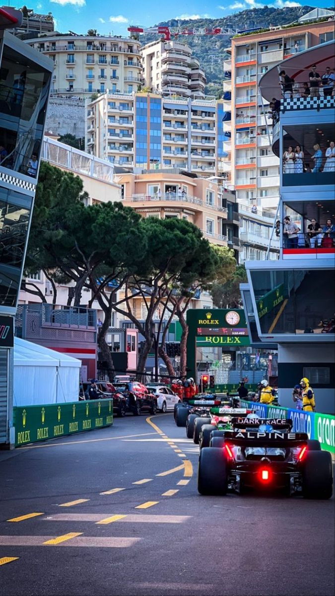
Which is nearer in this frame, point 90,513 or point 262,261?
point 90,513

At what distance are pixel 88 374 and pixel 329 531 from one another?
1991 inches

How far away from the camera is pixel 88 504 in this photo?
44.3 feet

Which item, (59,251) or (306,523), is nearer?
(306,523)

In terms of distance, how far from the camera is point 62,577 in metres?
8.28

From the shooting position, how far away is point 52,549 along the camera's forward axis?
970 cm

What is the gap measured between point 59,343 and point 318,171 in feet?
68.5

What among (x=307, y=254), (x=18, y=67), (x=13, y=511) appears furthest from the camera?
(x=307, y=254)

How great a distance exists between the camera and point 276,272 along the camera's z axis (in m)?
44.1

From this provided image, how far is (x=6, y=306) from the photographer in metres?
27.2

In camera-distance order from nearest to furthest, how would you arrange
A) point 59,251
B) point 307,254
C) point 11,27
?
point 11,27 → point 307,254 → point 59,251

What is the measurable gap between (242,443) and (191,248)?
52.9 metres

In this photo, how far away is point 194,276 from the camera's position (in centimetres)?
6956

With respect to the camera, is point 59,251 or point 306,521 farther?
point 59,251

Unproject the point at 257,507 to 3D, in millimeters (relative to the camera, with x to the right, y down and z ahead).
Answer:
(1215, 2813, 13320)

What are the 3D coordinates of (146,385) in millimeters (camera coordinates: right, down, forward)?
(-1251, 5135, 58062)

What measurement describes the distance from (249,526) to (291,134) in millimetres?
37076

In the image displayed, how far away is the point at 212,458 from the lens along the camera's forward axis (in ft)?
46.1

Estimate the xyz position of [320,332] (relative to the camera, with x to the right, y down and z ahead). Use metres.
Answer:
(6.76, 1.50, 43.66)

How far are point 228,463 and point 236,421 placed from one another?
2102 millimetres

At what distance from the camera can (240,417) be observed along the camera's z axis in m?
16.7

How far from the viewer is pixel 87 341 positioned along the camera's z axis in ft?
201

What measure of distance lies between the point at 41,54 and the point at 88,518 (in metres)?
17.4
